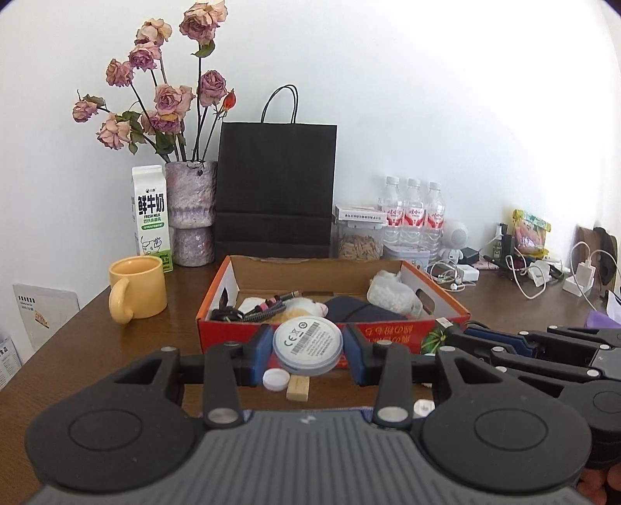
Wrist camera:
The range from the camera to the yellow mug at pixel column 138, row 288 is 15.1 inches.
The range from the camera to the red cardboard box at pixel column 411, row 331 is 12.4 inches.
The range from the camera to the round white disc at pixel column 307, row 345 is 5.1 inches.
